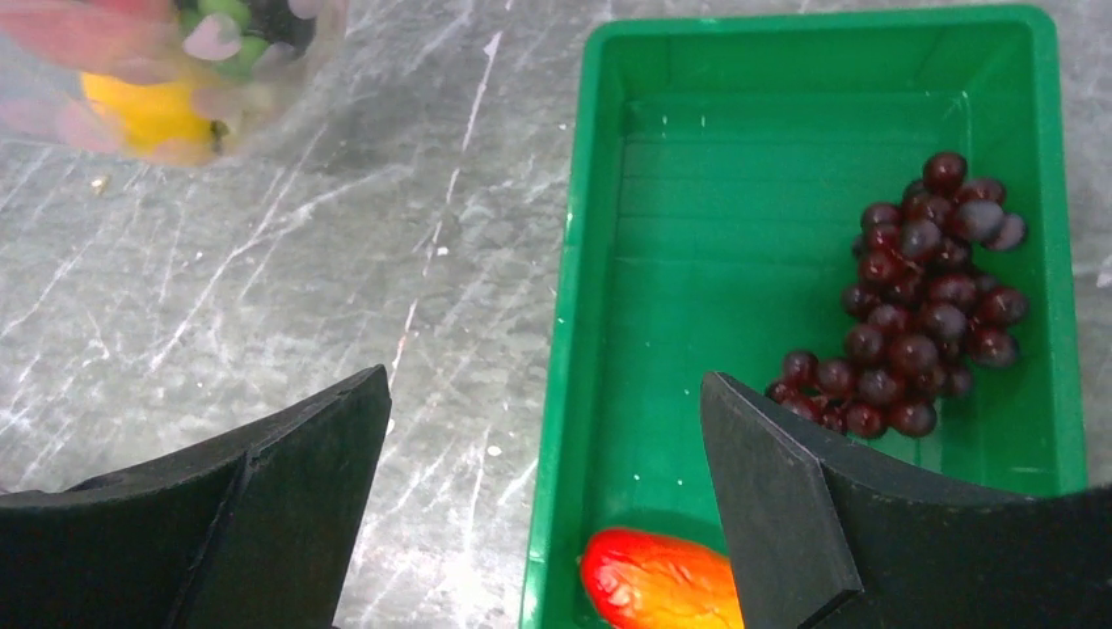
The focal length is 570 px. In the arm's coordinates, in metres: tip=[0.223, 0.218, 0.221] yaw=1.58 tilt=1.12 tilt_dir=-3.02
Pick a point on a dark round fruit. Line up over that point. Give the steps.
Dark round fruit: pixel (947, 167)
Going straight down, the gripper lands at: (637, 420)
Error right in the image ≈ 0.173 m
Error up in the image ≈ 0.128 m
Image right, in the arm's axes = (cos(yaw), sin(yaw)) = (cos(1.58), sin(1.58)) = (-0.009, 1.000)
Image up, in the arm's axes = (-sin(yaw), cos(yaw)) = (-1.000, -0.009)
Move = error right · image right + error up · image up = 0.173 · (-0.009, 1.000) + 0.128 · (-1.000, -0.009) = (-0.130, 0.172) m
Goal = tip + move = (0.223, 0.218) + (-0.130, 0.172) = (0.093, 0.390) m
Length of the move = √((-0.130)² + 0.172²) = 0.216 m
Lined up to begin with (within 0.02 m)? 0.216 ≥ 0.02, so no
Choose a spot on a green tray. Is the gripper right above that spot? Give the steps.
Green tray: pixel (766, 121)
Going straight down, the gripper lands at: (637, 420)
Error right in the image ≈ 0.090 m
Error up in the image ≈ 0.192 m
Image right, in the arm's axes = (cos(yaw), sin(yaw)) = (cos(1.58), sin(1.58)) = (-0.009, 1.000)
Image up, in the arm's axes = (-sin(yaw), cos(yaw)) = (-1.000, -0.009)
Move = error right · image right + error up · image up = 0.090 · (-0.009, 1.000) + 0.192 · (-1.000, -0.009) = (-0.193, 0.088) m
Goal = tip + move = (0.223, 0.218) + (-0.193, 0.088) = (0.030, 0.306) m
Length of the move = √((-0.193)² + 0.088²) = 0.212 m
Lined up (within 0.02 m)? 0.212 ≥ 0.02, so no
